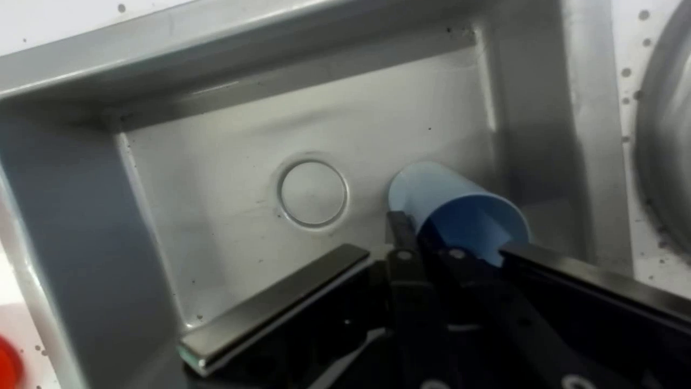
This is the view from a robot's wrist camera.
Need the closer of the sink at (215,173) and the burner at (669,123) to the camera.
the burner
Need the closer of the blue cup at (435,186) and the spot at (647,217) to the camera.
the spot at (647,217)
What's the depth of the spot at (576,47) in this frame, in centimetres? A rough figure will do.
12 cm
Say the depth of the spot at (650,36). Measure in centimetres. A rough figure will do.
12 cm
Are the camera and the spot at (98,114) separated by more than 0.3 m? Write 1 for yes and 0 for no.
0
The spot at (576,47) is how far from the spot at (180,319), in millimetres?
250 mm
